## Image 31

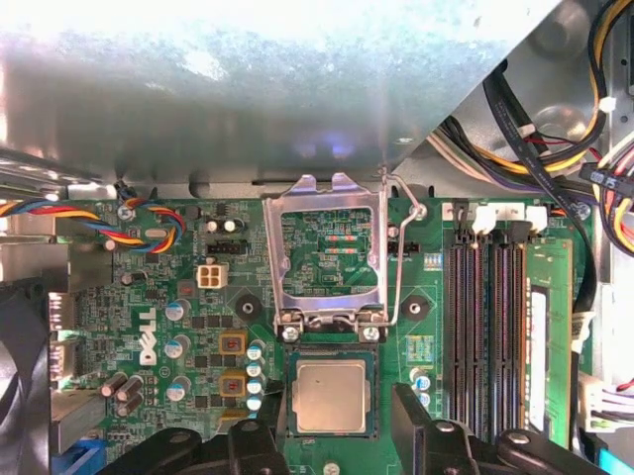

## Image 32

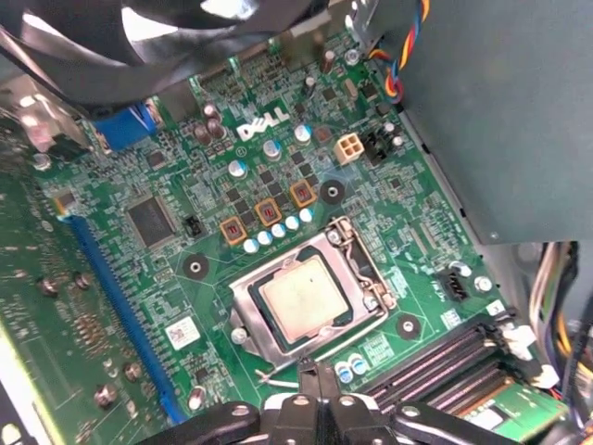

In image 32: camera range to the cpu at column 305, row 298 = 17 cm
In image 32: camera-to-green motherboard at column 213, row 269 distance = 18 cm
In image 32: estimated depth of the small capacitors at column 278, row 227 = 17 cm
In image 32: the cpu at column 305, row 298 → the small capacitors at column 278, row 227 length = 4 cm
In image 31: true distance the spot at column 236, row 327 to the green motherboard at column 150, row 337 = 4 cm
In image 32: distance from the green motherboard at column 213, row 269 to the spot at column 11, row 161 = 9 cm
